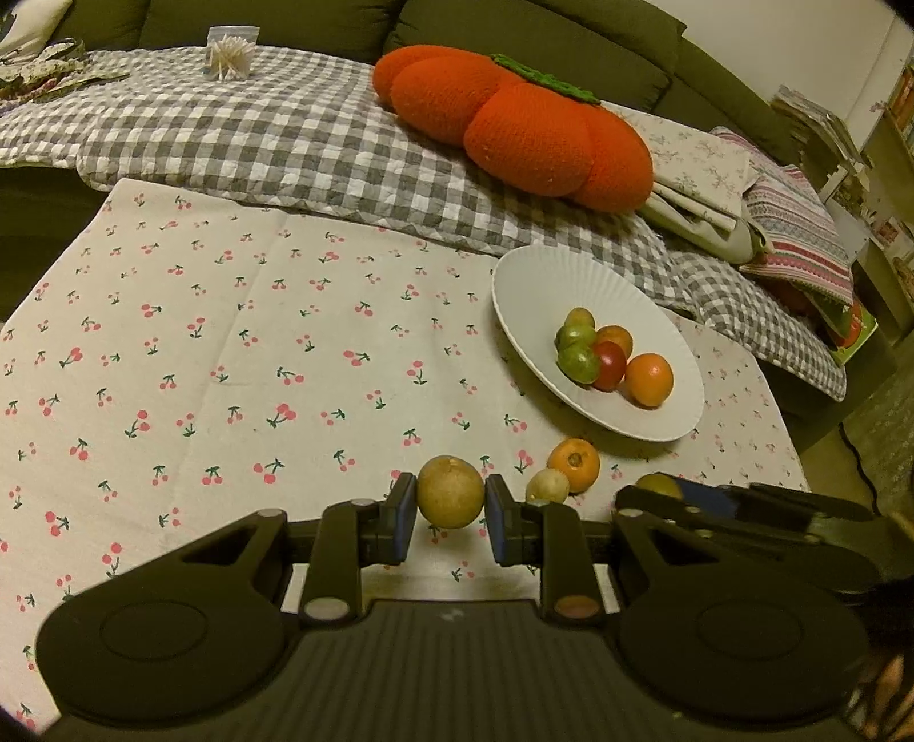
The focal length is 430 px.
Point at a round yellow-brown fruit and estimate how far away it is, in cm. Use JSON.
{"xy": [451, 498], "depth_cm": 14.4}
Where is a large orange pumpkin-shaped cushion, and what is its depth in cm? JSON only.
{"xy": [514, 119], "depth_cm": 33.9}
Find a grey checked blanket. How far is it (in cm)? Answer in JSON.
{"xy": [257, 132], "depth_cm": 32.3}
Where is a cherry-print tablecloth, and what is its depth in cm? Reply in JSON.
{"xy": [257, 354], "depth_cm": 25.3}
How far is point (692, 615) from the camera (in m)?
0.052
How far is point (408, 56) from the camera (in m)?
0.378
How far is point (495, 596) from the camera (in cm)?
20.8
